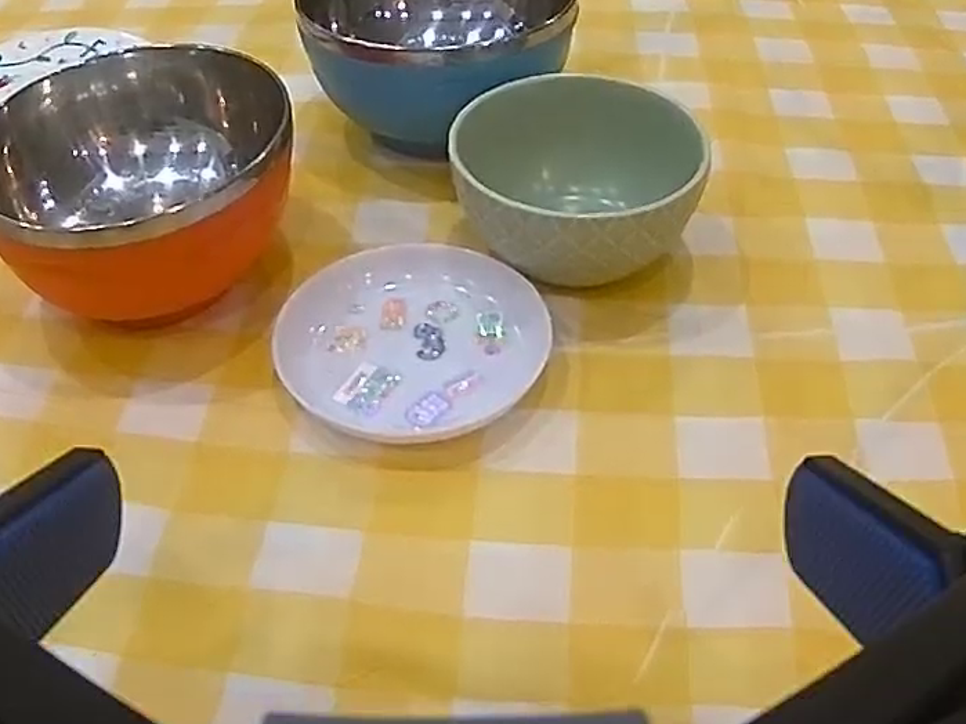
(1) I'd like to know the width of the white patterned plate at [406, 341].
Solution: about 3.8 in
(2) Estimate the camera's range to the steel bowl at [130, 178].
Solution: about 15.4 in
(3) Work out how far the white patterned plate at [406, 341] is from the camera's viewpoint.
Solution: about 14.3 in
(4) Find the real distance, not the image one, between the steel bowl at [130, 178] and the pale green bowl at [576, 178].
Solution: about 7.0 in
(5) distance camera the pale green bowl at [576, 178]
Solution: about 16.4 in
